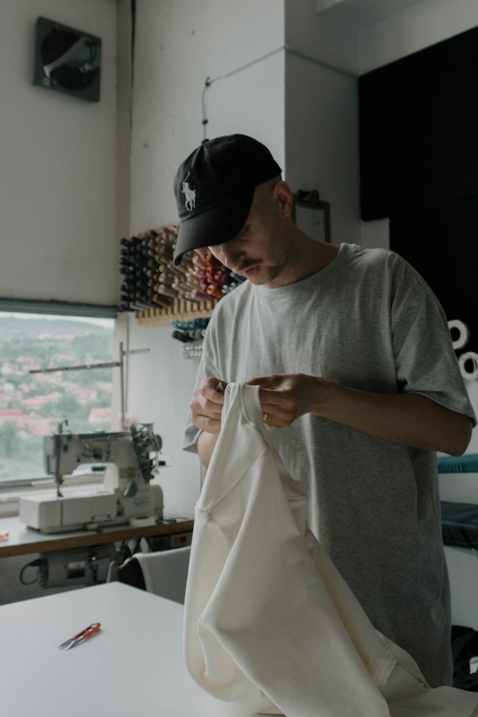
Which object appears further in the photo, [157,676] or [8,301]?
[8,301]

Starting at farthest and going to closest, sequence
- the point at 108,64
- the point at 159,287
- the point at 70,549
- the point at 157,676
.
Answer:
the point at 108,64, the point at 159,287, the point at 70,549, the point at 157,676

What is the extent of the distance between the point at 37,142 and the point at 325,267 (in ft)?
10.2

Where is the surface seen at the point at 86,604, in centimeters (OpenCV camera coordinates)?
(-32, 52, 161)

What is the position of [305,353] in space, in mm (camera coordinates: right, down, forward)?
(129, -10, 1407)

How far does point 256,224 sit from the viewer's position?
1355 mm

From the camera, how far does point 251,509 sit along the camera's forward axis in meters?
1.04

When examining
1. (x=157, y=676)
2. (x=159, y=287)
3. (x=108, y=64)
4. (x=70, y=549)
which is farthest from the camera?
(x=108, y=64)

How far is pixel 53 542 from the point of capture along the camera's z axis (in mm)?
2963

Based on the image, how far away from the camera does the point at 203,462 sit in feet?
4.50

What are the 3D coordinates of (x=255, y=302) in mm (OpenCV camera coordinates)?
(35, -119, 1545)

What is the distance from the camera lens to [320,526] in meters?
1.31

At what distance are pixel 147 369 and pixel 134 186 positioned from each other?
1.08m

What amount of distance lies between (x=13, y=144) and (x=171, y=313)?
4.20 ft

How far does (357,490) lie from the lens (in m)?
1.31

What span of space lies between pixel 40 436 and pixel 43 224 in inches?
45.8

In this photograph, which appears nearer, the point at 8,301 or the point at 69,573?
the point at 69,573

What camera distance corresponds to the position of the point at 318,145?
3277 mm

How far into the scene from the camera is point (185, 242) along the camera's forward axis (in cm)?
134

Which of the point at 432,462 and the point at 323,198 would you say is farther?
the point at 323,198

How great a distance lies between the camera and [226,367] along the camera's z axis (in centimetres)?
159

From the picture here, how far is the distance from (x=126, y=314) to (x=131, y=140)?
3.40ft

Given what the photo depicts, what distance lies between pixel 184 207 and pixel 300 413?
0.46m
